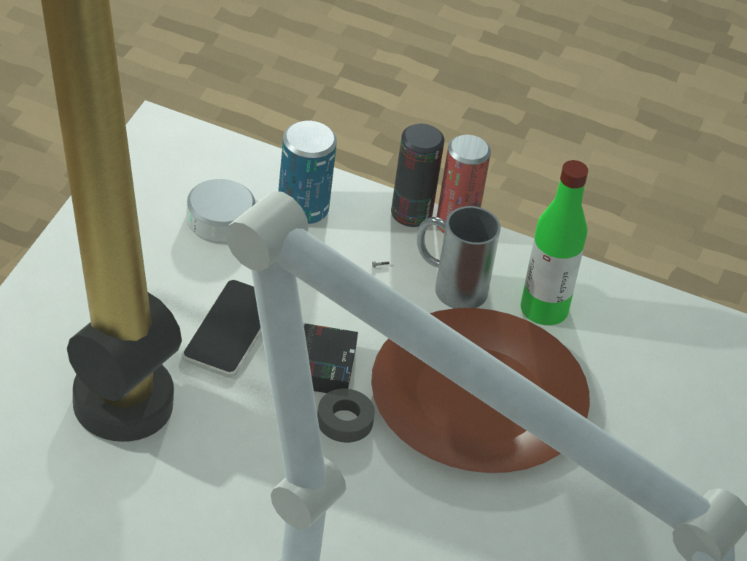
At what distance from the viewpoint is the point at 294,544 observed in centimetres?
226.0

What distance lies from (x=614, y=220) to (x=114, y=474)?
188.0cm

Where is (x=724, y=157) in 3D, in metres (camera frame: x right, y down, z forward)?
(0.686, -0.240, 4.301)

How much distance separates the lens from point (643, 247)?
4.098 meters

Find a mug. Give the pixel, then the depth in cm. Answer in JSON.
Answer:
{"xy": [463, 255], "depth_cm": 261.5}

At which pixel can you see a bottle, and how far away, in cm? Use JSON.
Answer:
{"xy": [556, 250], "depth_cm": 258.5}

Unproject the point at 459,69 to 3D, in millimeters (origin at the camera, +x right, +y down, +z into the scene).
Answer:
(172, -422, 4408)

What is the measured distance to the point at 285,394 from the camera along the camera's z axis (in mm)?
2125

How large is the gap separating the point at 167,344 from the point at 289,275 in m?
0.423

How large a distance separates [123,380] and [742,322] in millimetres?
795

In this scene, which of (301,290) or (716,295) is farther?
(716,295)

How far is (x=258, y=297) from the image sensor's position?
2.065 m

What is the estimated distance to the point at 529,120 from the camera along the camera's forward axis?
4.320m

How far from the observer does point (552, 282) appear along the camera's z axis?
2622mm

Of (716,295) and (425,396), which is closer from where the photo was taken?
(425,396)

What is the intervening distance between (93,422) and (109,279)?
204 mm

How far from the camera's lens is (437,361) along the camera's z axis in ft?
6.679

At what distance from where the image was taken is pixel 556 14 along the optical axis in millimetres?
4564

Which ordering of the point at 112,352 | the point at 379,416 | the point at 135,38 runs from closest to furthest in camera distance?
the point at 112,352 → the point at 379,416 → the point at 135,38
